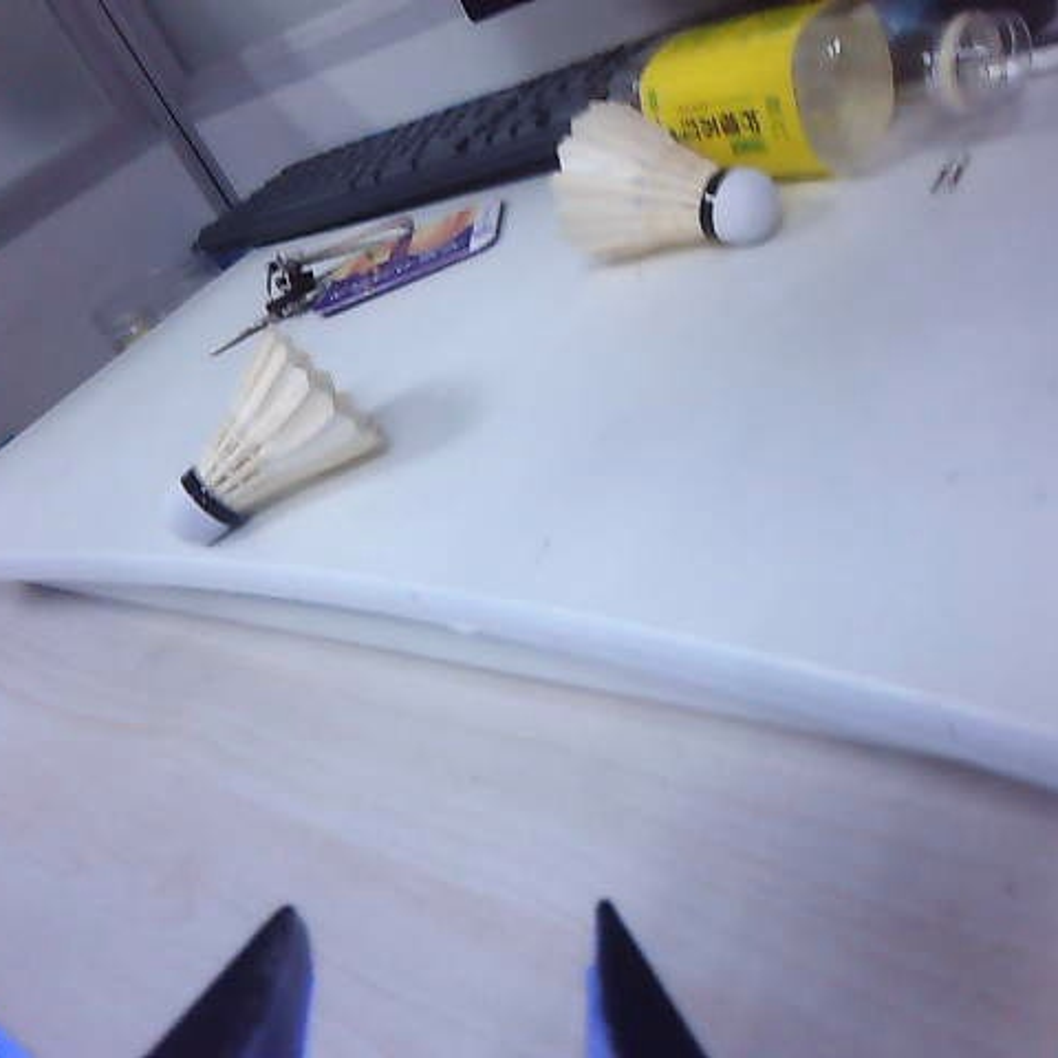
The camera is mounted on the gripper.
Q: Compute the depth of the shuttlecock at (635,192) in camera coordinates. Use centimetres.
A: 39.1 cm.
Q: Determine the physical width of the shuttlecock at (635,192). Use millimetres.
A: 48 mm.
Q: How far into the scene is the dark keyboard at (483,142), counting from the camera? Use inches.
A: 23.2 in.
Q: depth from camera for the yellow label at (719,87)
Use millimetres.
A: 397 mm.
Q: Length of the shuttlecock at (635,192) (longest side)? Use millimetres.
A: 79 mm.
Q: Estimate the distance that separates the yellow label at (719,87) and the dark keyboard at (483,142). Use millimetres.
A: 225 mm.
